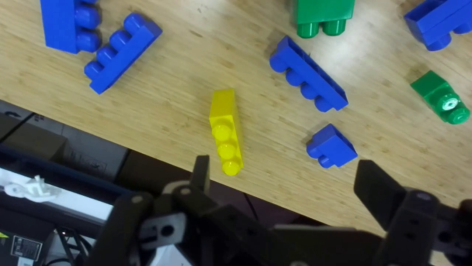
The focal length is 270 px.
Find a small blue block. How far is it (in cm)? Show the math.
Position in the image: (333, 147)
Edges: (314, 134), (344, 164)
Apparent span = √((344 − 314)² + (164 − 134)²) = 42 px
True span ≈ 7.0 cm
Depth = focal length × true span / apparent span = 270 × 7.0 / 42 = 45.0 cm
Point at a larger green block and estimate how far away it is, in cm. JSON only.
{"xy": [324, 11], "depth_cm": 30.7}
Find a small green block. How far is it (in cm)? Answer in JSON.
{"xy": [434, 92], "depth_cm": 36.1}
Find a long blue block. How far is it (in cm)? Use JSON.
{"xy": [311, 76], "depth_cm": 35.4}
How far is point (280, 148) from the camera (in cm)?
47.6
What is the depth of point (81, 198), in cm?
51.5
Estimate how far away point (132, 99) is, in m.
0.43
